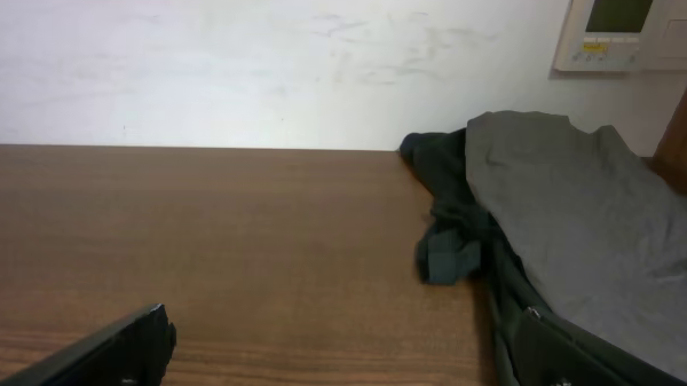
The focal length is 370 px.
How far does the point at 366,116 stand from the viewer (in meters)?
0.60

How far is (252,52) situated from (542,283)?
48.3cm

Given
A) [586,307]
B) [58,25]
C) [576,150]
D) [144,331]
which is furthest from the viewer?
[58,25]

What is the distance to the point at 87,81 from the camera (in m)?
0.57

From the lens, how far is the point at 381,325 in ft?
1.02

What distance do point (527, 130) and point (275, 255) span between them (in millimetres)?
358

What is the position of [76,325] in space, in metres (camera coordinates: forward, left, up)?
(0.304, 0.220, -0.109)

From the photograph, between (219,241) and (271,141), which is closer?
(219,241)

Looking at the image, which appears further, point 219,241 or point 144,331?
point 219,241

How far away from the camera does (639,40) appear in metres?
0.54

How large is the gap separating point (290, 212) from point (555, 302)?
29.7cm

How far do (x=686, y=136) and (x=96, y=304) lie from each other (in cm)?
82.9

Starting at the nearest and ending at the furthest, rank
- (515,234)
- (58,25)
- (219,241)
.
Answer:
1. (515,234)
2. (219,241)
3. (58,25)

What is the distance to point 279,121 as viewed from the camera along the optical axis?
60.8cm

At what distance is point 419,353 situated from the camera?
0.29 m

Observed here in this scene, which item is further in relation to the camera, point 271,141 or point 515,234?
point 271,141

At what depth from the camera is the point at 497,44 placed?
547 millimetres

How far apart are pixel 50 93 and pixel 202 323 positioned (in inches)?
20.38

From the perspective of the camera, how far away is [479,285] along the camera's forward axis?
354mm

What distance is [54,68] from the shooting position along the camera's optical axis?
0.56 m

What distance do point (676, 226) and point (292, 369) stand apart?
0.38 meters

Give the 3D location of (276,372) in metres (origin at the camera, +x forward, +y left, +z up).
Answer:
(0.273, 0.049, -0.132)

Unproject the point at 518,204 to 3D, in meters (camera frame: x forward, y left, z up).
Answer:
(0.375, -0.176, -0.011)
